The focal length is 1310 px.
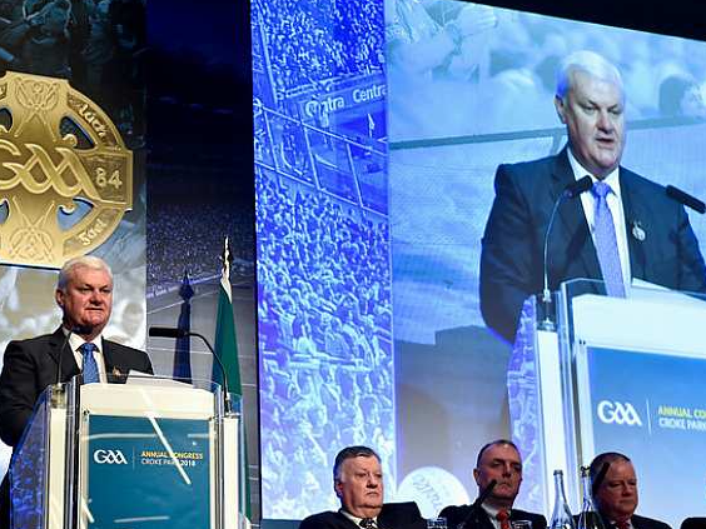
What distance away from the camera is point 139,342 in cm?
499

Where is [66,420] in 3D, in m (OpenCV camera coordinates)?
(-0.51, 0.28, 2.33)

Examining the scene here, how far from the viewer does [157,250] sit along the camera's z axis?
16.8ft

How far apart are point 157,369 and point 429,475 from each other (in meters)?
1.16

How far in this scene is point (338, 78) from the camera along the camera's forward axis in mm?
5522

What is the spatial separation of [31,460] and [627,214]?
399cm

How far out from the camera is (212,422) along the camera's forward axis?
8.06 feet

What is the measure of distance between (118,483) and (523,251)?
353 cm

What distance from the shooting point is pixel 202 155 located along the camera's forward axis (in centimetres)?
531

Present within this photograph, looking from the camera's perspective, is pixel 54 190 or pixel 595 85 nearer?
pixel 54 190

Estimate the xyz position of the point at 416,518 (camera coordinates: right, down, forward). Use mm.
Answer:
(244, 980, 5061)

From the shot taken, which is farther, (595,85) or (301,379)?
(595,85)

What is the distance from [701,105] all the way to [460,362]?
1.84 m

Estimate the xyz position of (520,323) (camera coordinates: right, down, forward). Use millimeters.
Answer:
(702, 247, 5517)

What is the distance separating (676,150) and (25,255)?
3.00 meters

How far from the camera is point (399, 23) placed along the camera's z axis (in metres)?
5.70

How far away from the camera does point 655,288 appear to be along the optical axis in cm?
579

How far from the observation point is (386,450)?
5.17m

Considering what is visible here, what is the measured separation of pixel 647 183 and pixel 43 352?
10.6ft

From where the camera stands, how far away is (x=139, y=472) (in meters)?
2.36
